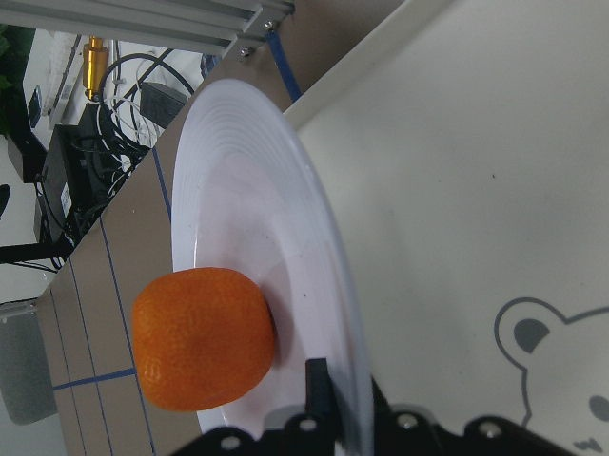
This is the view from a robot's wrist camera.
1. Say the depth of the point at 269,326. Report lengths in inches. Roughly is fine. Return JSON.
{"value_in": 9}
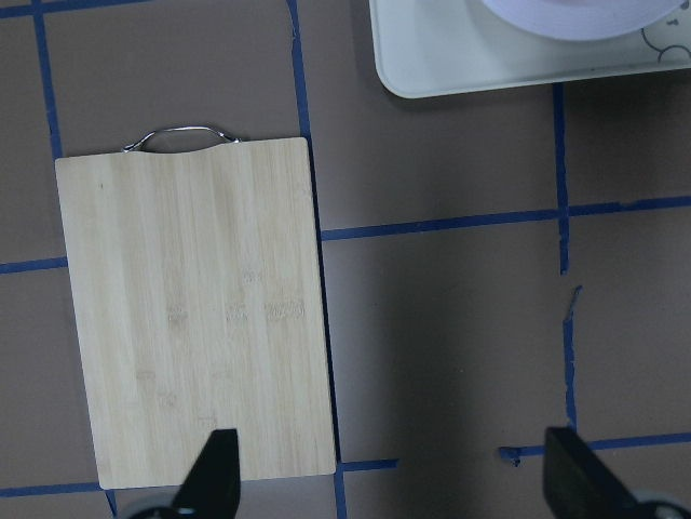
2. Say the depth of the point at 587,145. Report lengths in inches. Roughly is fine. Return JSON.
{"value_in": 19}
